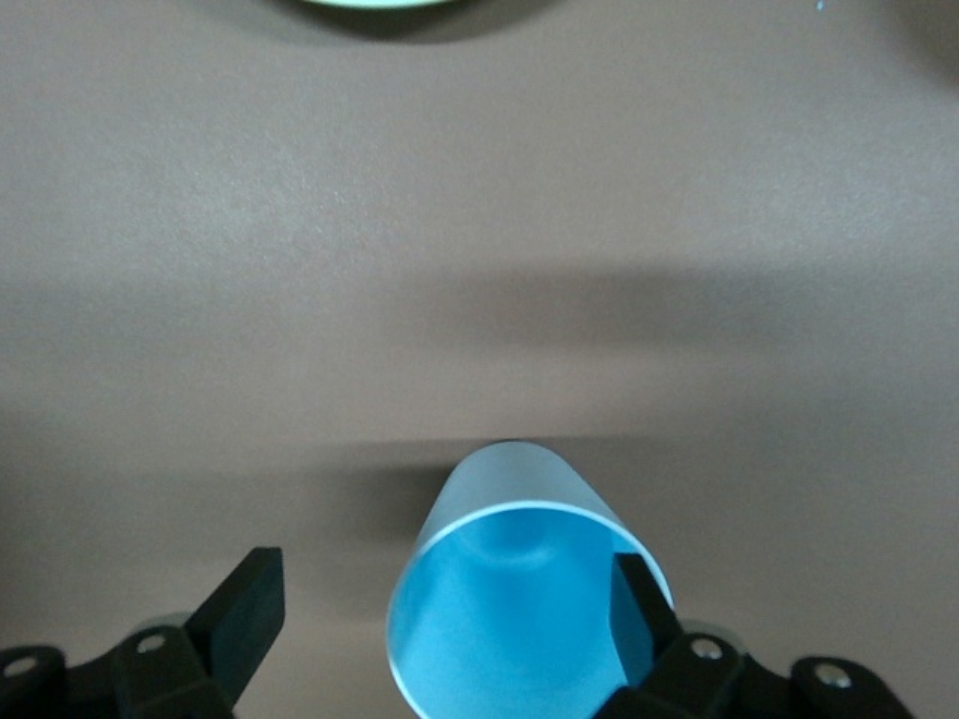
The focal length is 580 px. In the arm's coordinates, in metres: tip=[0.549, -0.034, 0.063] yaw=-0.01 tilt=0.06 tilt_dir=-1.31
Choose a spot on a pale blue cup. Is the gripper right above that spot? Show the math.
Pale blue cup: at (498, 620)
Where the gripper would land: (455, 495)
Gap right in the picture ~ 0.015 m
Gap up in the picture ~ -0.037 m
Picture right, in the arm's axes = (cos(yaw), sin(yaw)) = (cos(-0.01), sin(-0.01)) = (1.000, -0.010)
Picture up, in the arm's axes = (-sin(yaw), cos(yaw)) = (0.010, 1.000)
Move = gap right * picture right + gap up * picture up = 0.015 * (1.000, -0.010) + (-0.037) * (0.010, 1.000) = (0.015, -0.037) m
New position = tip + move = (0.549, -0.034) + (0.015, -0.037) = (0.564, -0.071) m
Length of the move = sqrt(0.015**2 + (-0.037)**2) = 0.040 m
Lined up (within 0.02 m)? 0.040 >= 0.02, so no
